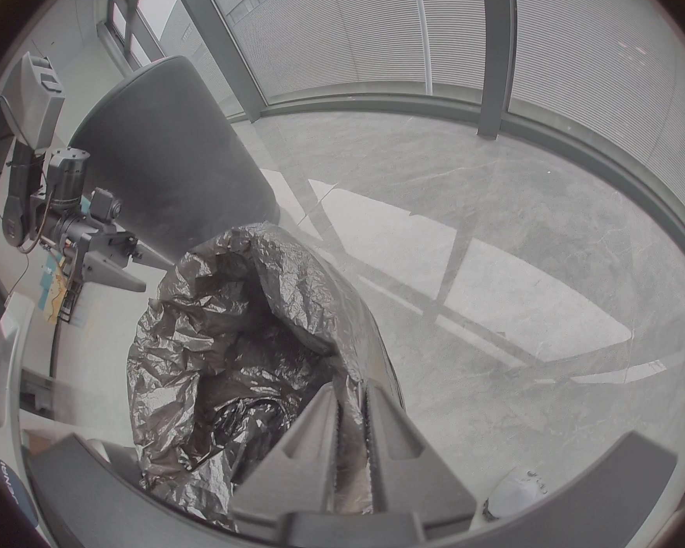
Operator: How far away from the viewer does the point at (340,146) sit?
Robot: Its depth is about 64.3 cm.
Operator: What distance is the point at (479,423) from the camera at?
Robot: Somewhere near 21.1 cm.
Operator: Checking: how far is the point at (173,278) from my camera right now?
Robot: It's about 12.1 cm away.
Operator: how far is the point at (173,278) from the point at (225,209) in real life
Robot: About 25.0 cm, straight-line.
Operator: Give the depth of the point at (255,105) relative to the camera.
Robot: Around 111.3 cm.
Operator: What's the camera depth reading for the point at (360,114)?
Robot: It's roughly 76.0 cm from the lens.
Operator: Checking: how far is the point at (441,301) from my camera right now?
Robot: Roughly 31.3 cm.
